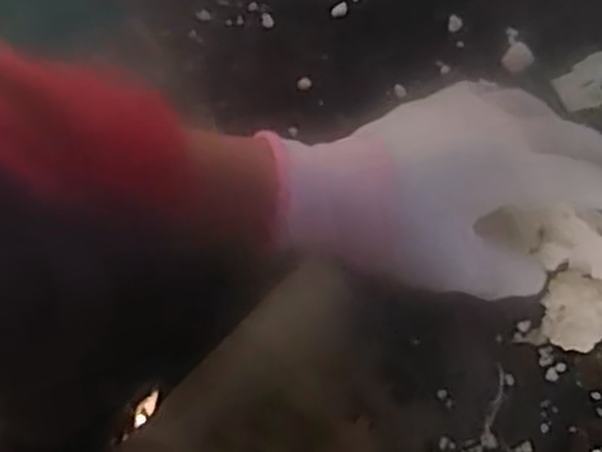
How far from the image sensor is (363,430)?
0.727m

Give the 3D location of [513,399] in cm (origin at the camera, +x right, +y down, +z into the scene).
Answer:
(10.9, 8.8, 44.7)

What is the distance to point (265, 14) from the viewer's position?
49.1 centimetres

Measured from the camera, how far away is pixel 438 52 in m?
0.480

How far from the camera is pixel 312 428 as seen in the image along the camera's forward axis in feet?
2.403

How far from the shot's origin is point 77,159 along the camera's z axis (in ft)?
1.124

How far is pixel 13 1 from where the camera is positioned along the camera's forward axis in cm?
49.1

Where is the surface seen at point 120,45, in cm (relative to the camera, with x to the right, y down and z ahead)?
(-9.8, -9.9, 48.9)

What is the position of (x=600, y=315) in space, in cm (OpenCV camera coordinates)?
(14.6, 4.3, 42.5)

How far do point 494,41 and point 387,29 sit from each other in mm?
59

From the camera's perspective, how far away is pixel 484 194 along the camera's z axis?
389 mm

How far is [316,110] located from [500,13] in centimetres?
11.6

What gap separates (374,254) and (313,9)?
170mm

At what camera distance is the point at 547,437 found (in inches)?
17.48

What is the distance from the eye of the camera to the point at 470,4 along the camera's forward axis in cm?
48.5
